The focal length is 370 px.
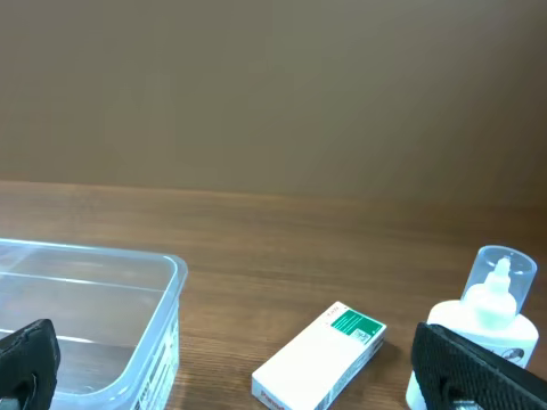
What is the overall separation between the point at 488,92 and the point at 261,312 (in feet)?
1.507

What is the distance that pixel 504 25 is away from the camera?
51.6 cm

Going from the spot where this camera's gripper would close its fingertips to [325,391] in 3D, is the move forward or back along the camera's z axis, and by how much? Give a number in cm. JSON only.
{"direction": "forward", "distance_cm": 17.4}

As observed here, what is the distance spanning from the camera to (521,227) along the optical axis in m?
0.576

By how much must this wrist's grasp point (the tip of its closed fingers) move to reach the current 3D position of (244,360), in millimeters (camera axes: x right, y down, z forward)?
(-18, 100, 225)

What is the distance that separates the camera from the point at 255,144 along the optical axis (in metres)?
0.604

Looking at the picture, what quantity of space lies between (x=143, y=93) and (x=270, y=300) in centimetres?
39.0

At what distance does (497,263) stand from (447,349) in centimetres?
16.9

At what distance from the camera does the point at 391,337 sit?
0.356 meters

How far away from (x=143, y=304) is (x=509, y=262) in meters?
0.261

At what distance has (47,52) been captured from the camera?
0.549 meters

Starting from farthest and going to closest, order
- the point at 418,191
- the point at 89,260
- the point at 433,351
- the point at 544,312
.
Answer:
the point at 418,191
the point at 544,312
the point at 89,260
the point at 433,351

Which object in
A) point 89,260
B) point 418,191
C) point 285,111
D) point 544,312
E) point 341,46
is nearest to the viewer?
point 89,260

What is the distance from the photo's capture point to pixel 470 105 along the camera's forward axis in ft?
1.853

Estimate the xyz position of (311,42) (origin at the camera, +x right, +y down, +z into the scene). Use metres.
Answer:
(0.054, -0.233, 0.533)

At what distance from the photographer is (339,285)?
42.4 cm

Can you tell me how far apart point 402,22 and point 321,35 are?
0.109m

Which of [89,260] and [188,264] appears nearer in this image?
[89,260]

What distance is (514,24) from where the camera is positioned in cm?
51.5

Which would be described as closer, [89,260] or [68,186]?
[89,260]

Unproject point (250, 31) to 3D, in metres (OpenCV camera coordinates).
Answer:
(-0.034, -0.250, 0.529)

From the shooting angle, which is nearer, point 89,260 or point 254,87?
point 89,260

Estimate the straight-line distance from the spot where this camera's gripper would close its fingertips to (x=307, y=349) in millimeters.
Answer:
226

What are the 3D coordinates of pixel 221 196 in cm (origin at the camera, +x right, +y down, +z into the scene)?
(-8.9, -1.5, 62.5)

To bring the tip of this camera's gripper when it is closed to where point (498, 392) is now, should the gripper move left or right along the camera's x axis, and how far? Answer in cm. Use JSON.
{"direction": "right", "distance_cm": 4.8}

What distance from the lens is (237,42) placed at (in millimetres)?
536

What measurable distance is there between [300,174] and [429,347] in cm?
54.1
